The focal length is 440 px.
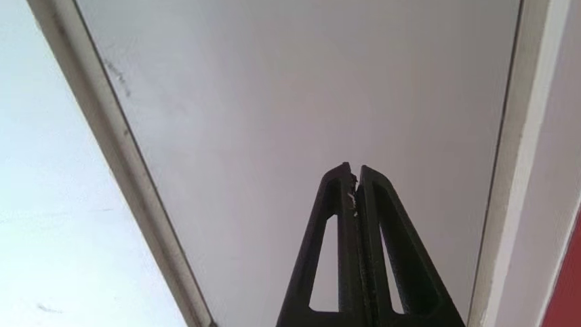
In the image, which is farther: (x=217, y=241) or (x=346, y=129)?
(x=217, y=241)

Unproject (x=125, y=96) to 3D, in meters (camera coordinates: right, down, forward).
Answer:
(-0.207, -0.083, 0.576)

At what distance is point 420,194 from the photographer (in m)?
0.665

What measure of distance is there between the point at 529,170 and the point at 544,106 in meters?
0.100

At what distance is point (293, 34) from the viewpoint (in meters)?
0.531

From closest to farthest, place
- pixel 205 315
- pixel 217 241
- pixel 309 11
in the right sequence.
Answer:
pixel 309 11
pixel 217 241
pixel 205 315

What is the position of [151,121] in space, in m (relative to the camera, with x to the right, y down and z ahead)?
(-0.181, -0.055, 0.596)

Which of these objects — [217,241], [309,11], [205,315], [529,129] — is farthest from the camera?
[205,315]

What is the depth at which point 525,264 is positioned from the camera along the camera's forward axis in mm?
696

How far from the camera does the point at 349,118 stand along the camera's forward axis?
0.592 meters

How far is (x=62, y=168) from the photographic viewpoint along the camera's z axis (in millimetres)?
603

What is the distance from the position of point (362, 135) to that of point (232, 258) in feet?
1.012

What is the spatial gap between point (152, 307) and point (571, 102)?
71.7 centimetres

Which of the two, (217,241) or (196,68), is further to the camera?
(217,241)

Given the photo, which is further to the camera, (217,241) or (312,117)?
(217,241)

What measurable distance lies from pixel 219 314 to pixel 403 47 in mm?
582

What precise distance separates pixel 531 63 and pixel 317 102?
27.3 cm

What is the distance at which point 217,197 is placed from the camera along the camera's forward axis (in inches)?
26.22

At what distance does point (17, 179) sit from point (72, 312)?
29.2cm

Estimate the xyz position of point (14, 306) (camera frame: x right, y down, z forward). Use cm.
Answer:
(-48.0, 24.9, 77.4)

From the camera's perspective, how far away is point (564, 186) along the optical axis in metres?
0.606

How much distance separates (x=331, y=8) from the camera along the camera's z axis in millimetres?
515

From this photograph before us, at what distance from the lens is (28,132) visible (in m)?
0.573
